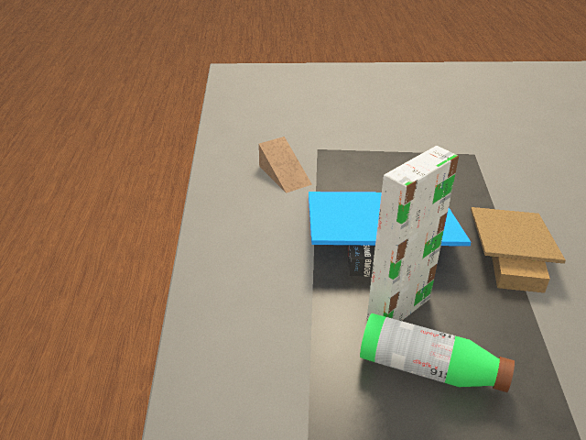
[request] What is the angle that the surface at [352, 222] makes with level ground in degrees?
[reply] 14°
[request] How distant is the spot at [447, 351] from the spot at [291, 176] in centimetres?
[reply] 38 centimeters
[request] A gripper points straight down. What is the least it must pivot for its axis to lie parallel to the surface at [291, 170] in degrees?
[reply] 64°
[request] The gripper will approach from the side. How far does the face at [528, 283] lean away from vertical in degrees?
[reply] 0°
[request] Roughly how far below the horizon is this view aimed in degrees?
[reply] 37°
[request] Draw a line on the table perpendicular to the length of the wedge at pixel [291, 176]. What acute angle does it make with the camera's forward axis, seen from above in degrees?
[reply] 59°
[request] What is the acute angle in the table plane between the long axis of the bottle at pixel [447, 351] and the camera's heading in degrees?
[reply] 69°
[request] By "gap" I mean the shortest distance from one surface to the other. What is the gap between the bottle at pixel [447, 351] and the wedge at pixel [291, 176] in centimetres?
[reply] 28 centimeters
